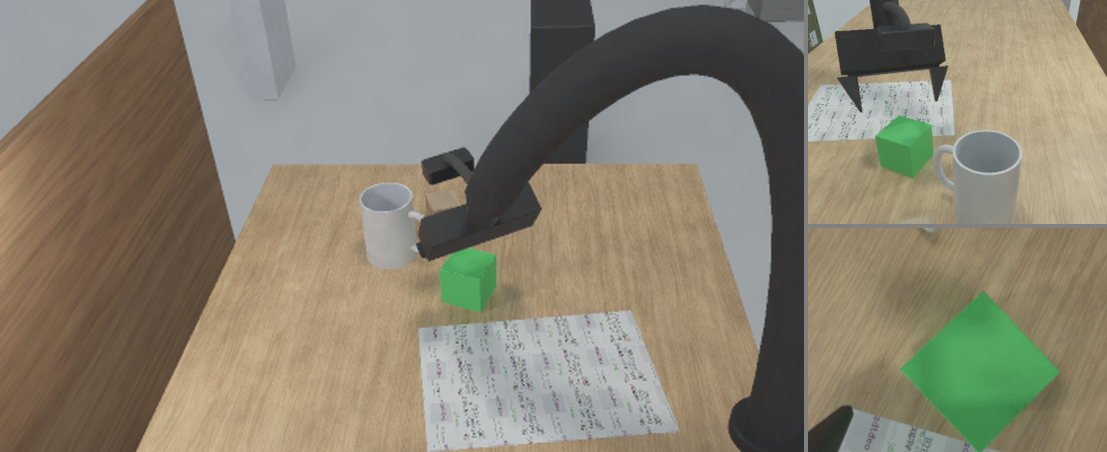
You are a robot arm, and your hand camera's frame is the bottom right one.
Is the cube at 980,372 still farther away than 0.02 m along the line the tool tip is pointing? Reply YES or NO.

YES

